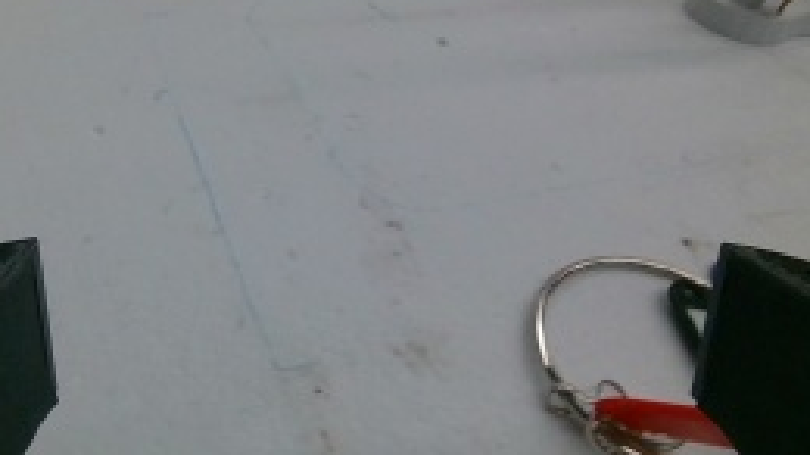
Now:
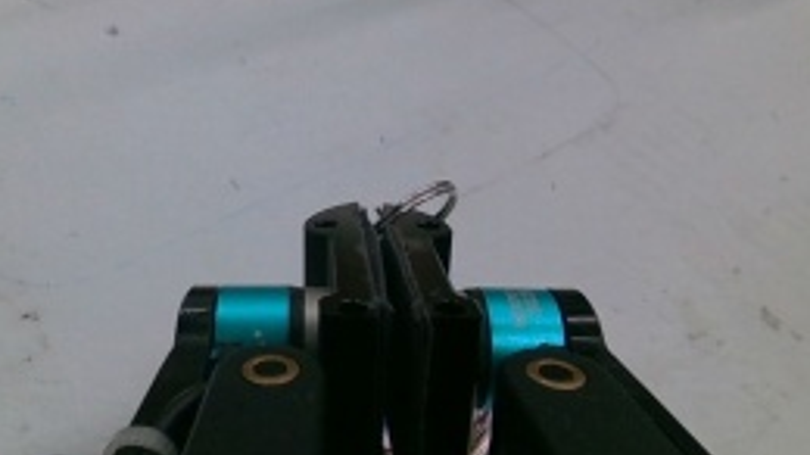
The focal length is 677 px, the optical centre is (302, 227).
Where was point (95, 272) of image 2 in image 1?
[443, 206]
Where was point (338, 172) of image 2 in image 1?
[647, 176]
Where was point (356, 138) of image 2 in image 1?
[662, 154]
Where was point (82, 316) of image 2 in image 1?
[436, 234]
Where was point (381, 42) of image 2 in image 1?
[677, 86]
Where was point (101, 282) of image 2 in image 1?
[449, 213]
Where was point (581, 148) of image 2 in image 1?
out of view
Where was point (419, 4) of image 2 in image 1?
[710, 64]
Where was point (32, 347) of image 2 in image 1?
[397, 247]
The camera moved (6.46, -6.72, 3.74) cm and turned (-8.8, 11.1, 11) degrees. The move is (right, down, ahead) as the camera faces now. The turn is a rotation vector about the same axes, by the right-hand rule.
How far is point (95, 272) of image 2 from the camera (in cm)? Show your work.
Same point in image 1: (443, 206)
Lens distortion: small
With the camera's turn undone = (443, 206) rotated by (8.8, -11.1, -11) degrees = (295, 88)
Disparity in x = 295 - 95 = 200 px
Pixels from centre = 295 - 302 = -7 px
Depth = (focal length · move right - pixels from centre · move ahead) / disparity = (677 · 6.46 - (-7) · 3.74) / 200 = (4373.42 - (-26.18)) / 200 = 4399.6 / 200 = 22.0 cm
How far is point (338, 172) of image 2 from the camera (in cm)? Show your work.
Same point in image 1: (647, 176)
Lens distortion: small
With the camera's turn undone = (647, 176) rotated by (8.8, -11.1, -11) degrees = (478, 27)
Disparity in y = 27 - 172 = -145 px
Pixels from centre = 27 - 227 = -200 px
Depth = (focal length · move down - pixels from centre · move ahead) / disparity = (677 · (-6.72) - (-200) · 3.74) / (-145) = (-4549.44 - (-748)) / (-145) = -3801.44 / (-145) = 26.2 cm
